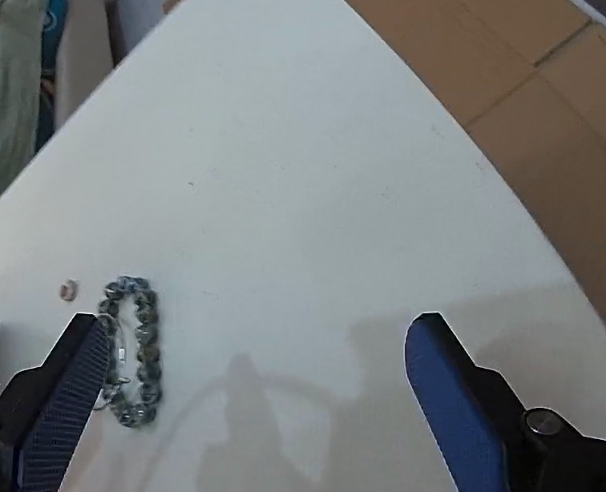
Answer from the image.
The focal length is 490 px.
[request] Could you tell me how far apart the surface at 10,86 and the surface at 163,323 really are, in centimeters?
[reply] 70.1
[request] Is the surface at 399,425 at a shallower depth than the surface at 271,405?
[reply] yep
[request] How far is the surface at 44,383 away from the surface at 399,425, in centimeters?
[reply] 10.4
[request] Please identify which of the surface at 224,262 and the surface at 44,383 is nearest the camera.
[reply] surface at 44,383
